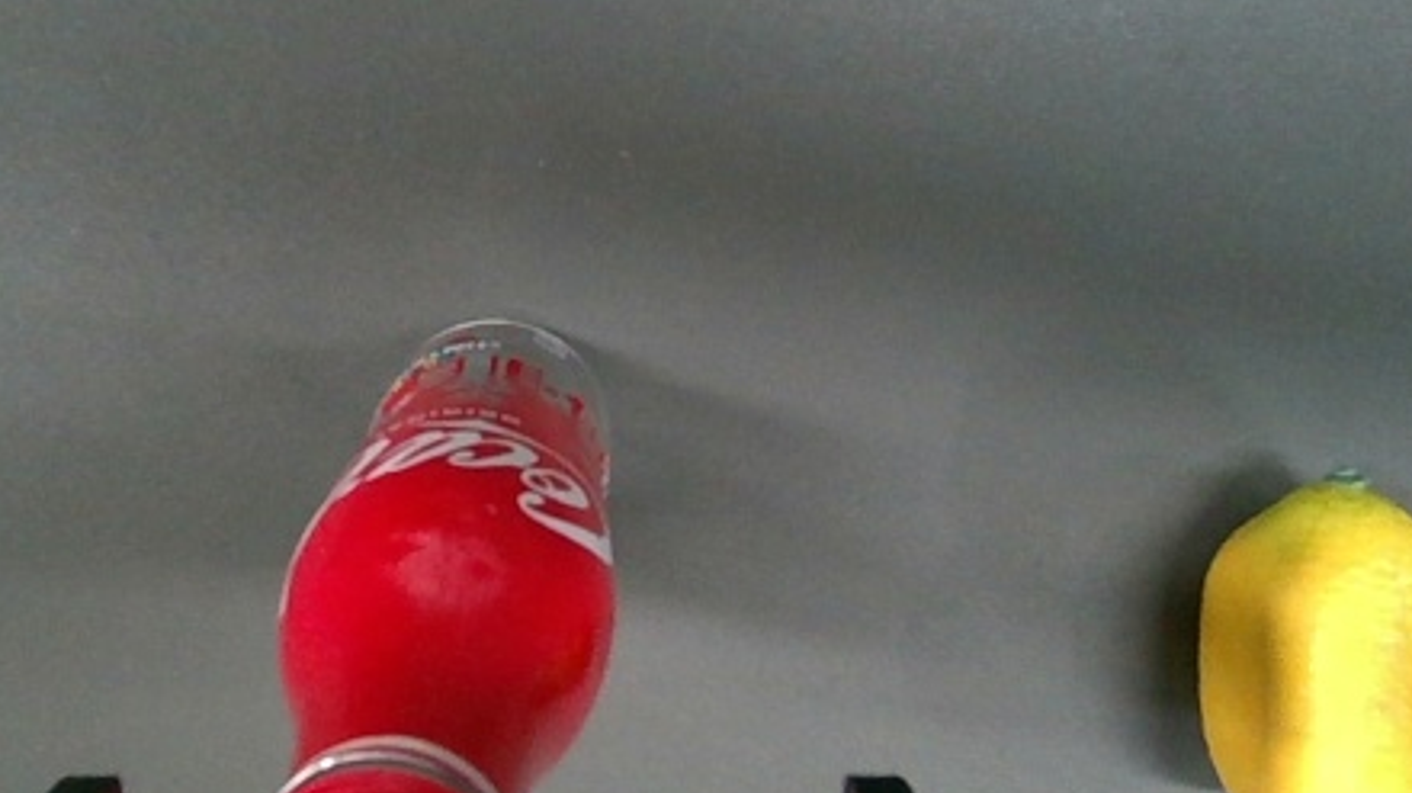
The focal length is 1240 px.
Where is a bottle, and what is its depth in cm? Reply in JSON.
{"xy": [444, 701], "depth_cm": 15.0}
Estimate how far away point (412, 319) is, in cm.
28.8
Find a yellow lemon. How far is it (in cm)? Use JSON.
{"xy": [1336, 669], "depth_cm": 25.5}
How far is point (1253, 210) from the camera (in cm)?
27.8
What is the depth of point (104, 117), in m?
0.279
